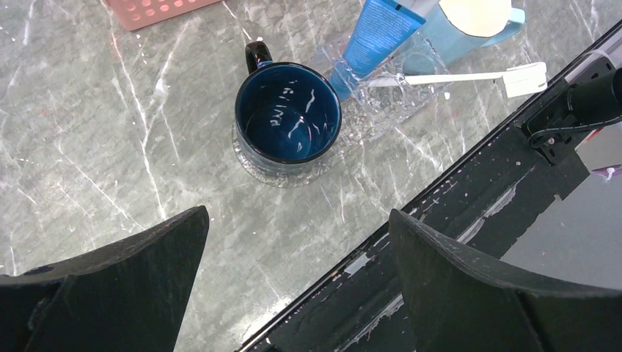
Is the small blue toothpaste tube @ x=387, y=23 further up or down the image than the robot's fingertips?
The small blue toothpaste tube @ x=387, y=23 is further up in the image.
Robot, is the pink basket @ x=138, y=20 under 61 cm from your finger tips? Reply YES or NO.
YES
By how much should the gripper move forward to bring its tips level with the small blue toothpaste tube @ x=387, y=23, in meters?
Something like 0.16 m.
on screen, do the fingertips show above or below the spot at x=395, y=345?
The fingertips appear above the spot at x=395, y=345 in the 2D image.
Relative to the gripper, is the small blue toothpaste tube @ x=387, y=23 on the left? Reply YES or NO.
NO
